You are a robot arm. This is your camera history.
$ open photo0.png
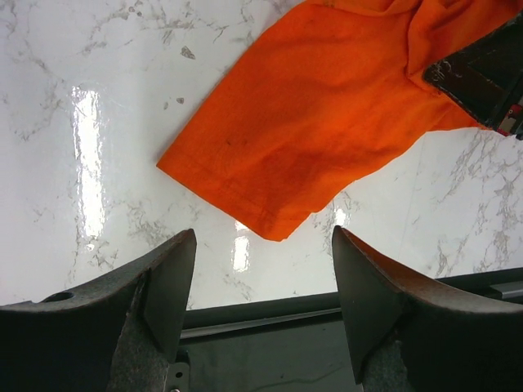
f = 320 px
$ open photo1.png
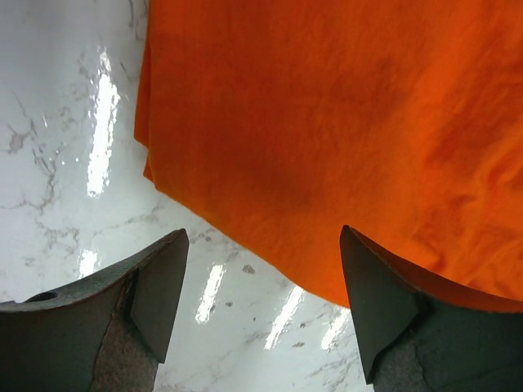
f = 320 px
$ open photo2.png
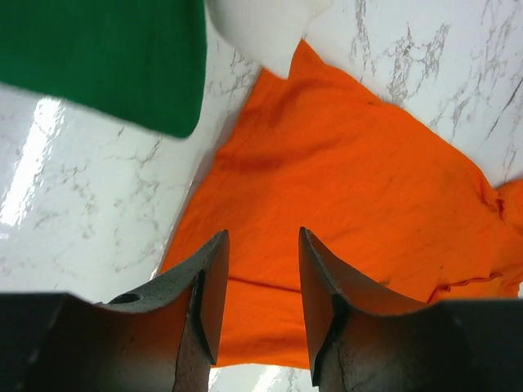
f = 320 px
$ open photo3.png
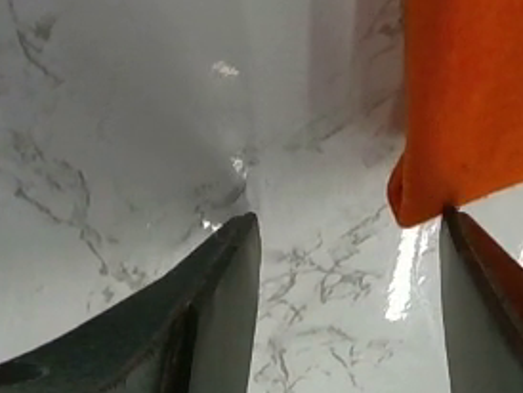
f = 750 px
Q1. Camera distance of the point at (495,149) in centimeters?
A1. 14.2 centimetres

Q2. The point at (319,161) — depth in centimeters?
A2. 15.1 centimetres

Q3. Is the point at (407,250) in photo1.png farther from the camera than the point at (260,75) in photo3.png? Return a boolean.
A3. true

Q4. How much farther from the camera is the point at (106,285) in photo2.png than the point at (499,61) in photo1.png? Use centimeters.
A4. 9.5 centimetres

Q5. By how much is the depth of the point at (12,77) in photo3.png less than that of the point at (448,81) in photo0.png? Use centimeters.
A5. 11.7 centimetres

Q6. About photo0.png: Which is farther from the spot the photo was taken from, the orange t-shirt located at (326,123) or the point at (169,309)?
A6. the orange t-shirt located at (326,123)

